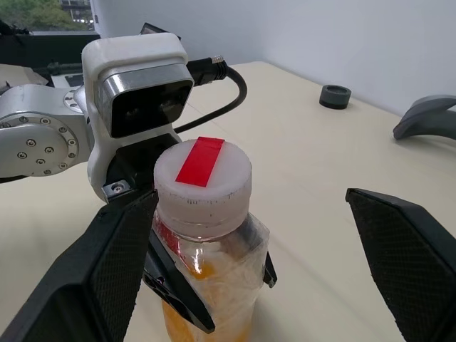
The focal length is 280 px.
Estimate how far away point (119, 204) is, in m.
0.08
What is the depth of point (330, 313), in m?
0.23
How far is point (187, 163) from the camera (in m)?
0.12
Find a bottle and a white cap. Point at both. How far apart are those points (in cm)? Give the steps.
Bottle: at (216, 242), depth ≈ 11.9 cm
White cap: at (209, 211), depth ≈ 10.7 cm
Offset across the image ≈ 1.5 cm
Depth offset = 11.9 − 10.7 = 1.2 cm
Total distance = √(offset across the image² + depth offset²) = √(1.5² + 1.2²) = 1.9 cm
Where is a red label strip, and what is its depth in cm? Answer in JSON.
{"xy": [195, 172], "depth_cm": 11.3}
